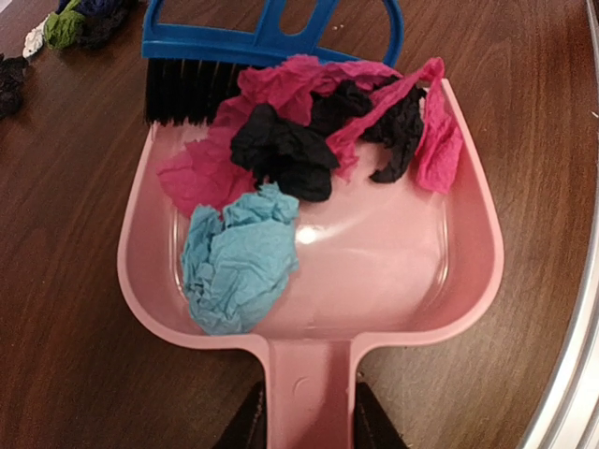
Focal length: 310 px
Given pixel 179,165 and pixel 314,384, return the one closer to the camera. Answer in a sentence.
Comparing how far pixel 179,165 and pixel 314,384 are from the camera, the nearer is pixel 314,384.
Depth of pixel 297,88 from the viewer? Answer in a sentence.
From the look of it, pixel 297,88 is 106 millimeters from the camera.
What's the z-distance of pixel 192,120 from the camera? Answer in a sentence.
From the look of it, pixel 192,120 is 121 millimeters from the camera.
